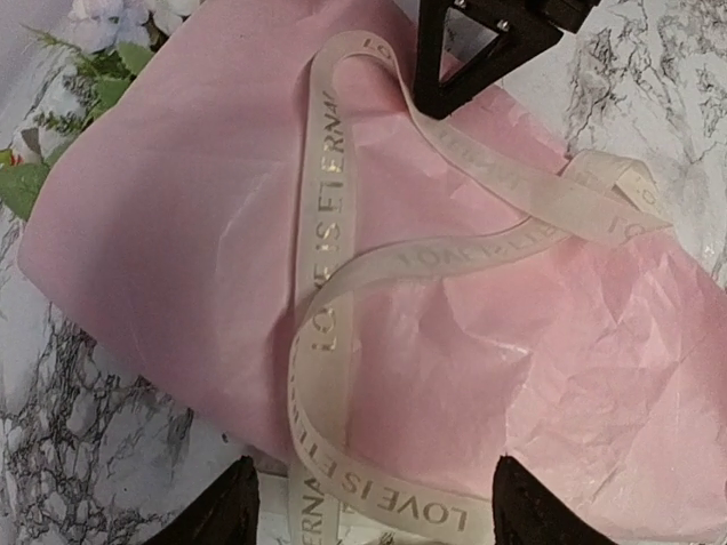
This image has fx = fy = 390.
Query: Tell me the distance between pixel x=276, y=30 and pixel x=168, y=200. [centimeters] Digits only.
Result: 10.1
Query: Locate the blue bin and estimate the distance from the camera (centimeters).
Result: blue bin not found
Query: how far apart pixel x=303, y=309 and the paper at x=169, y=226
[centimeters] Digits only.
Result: 6.4
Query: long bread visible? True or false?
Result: false
